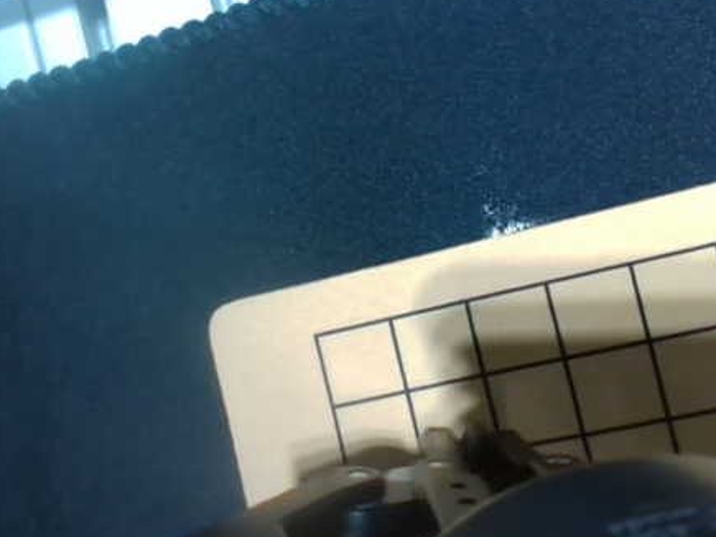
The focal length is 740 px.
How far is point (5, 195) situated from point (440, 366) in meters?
0.155

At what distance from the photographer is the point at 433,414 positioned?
225mm

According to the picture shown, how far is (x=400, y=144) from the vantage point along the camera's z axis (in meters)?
0.228

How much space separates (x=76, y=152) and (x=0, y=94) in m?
0.034

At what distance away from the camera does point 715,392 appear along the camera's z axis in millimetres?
213

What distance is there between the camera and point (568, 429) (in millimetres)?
219

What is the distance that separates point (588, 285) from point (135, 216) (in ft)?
0.470

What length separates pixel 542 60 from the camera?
22.2 centimetres

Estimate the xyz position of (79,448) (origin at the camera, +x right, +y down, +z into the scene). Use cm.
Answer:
(-9.2, 6.0, 24.5)

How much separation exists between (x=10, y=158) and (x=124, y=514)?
124mm

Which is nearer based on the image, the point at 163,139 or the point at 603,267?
the point at 603,267

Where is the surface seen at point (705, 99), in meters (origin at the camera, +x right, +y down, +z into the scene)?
(0.098, -0.048, 0.214)

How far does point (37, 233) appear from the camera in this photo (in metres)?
0.247

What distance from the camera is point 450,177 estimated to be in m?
0.226

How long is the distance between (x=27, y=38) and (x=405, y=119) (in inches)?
5.20

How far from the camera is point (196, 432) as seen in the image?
0.238 metres

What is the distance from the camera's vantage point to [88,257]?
0.244 meters

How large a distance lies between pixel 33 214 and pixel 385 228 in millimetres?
118

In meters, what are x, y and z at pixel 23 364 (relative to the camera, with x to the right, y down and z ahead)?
(-0.112, 0.032, 0.248)

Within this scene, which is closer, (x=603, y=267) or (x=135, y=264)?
(x=603, y=267)
